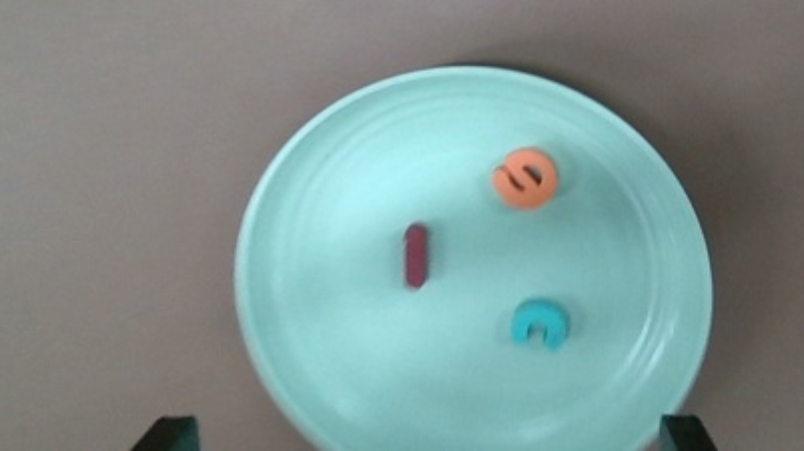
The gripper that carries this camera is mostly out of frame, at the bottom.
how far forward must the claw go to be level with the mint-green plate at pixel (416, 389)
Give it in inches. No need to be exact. Something like 7 inches.
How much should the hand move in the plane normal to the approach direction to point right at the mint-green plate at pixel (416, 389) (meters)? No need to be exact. It's 0.02 meters left and 0.07 meters down in the gripper's frame.
